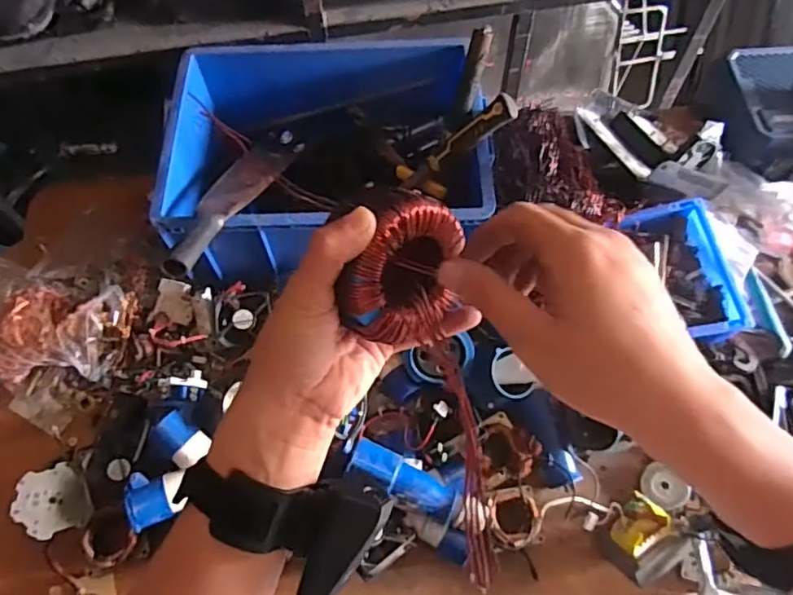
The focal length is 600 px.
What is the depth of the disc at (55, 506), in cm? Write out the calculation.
Edges: (9, 515), (88, 489)
Real size ~ 10.7 cm
Size in the image = sqrt((88 - 9)**2 + (515 - 489)**2) = 83 px
Distance = focal length * real size / size in the image = 600 * 10.7 / 83 = 77.3 cm
